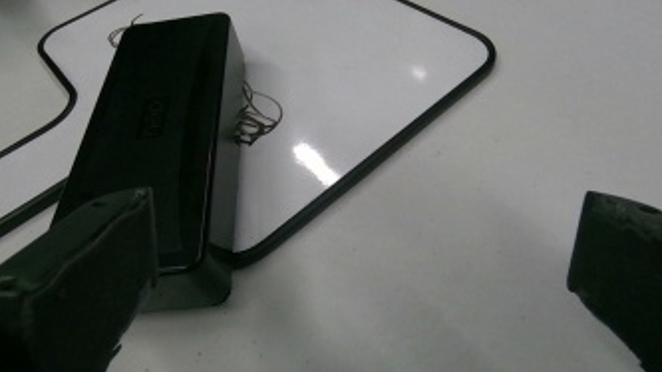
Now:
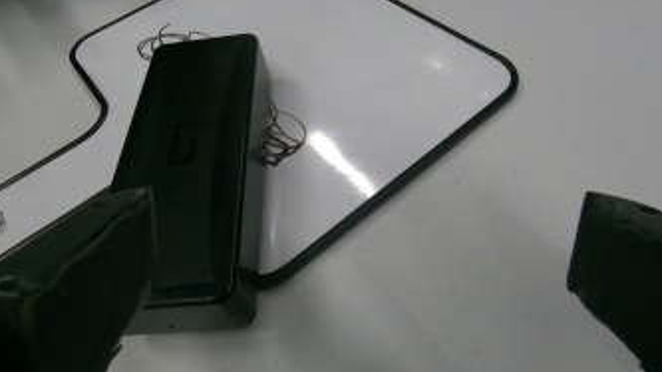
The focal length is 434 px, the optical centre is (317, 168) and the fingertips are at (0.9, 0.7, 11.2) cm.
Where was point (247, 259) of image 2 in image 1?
[221, 238]
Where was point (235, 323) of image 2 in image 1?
[207, 299]
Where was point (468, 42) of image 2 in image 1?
[442, 20]
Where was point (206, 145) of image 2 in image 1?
[175, 120]
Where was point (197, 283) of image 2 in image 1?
[165, 253]
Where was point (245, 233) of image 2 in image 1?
[216, 205]
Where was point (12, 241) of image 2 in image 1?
out of view
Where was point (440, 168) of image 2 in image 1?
[420, 141]
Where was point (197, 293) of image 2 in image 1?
[165, 263]
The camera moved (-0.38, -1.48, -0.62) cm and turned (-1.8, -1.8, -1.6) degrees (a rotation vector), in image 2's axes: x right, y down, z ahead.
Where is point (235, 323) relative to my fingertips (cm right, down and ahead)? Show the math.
In image 1: (207, 299)
Lens distortion: small
With the camera's turn undone = (207, 299) rotated by (1.8, 1.8, 1.6) degrees = (219, 280)
Disparity in y = 280 - 323 = -43 px
Pixels from centre = 280 - 168 = 112 px
Depth = (focal length × move down - pixels from centre × move ahead) / disparity = (434 × (-1.48) - 112 × (-0.62)) / (-43) = (-642.32 - (-69.44)) / (-43) = -572.88 / (-43) = 13.3 cm
Right of the camera = (x - centre x) × depth / focal length = (235 - 317) × 13.3 / 434 = -2.5 cm
Down from the camera = (y - centre y) × depth / focal length = (323 - 168) × 13.3 / 434 = 4.8 cm
Offset = (right, down, depth) - fingertips = (-2.5, 4.8, 13.3) - (0.9, 0.7, 11.2) = (-3.4, 4.1, 2.1) cm
Is that point where the fingertips would close? no
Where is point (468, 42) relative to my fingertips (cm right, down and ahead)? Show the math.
In image 1: (442, 20)
Lens distortion: small
With the camera's turn undone = (442, 20) rotated by (1.8, 1.8, 1.6) degrees = (463, 7)
Disparity in y = 7 - 42 = -35 px
Pixels from centre = 7 - 168 = -161 px
Depth = (focal length × move down - pixels from centre × move ahead) / disparity = (434 × (-1.48) - (-161) × (-0.62)) / (-35) = (-642.32 - 99.82) / (-35) = -742.14 / (-35) = 21.2 cm
Right of the camera = (x - centre x) × depth / focal length = (468 - 317) × 21.2 / 434 = 7.4 cm
Down from the camera = (y - centre y) × depth / focal length = (42 - 168) × 21.2 / 434 = -6.2 cm
Offset = (right, down, depth) - fingertips = (7.4, -6.2, 21.2) - (0.9, 0.7, 11.2) = (6.5, -6.9, 10.0) cm
Is that point where the fingertips would close? no
